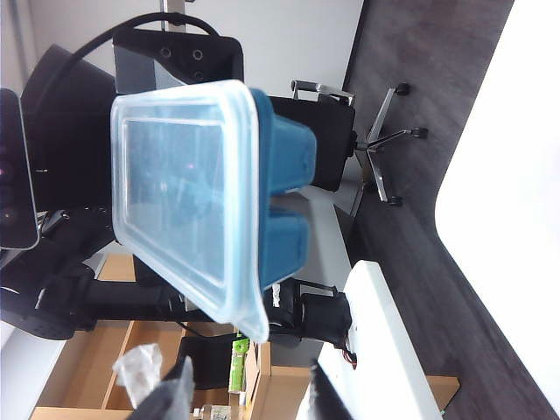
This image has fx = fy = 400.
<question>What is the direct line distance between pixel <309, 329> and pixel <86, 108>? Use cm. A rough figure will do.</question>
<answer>40 cm.</answer>
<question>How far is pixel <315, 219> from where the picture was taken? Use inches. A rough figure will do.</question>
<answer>108 in.</answer>
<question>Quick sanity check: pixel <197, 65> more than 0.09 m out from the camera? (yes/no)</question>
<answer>Yes.</answer>
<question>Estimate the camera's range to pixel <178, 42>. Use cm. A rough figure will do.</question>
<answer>20 cm.</answer>
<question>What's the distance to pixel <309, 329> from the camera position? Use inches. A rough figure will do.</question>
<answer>21 in.</answer>
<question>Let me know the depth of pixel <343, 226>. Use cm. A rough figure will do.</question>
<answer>295 cm.</answer>
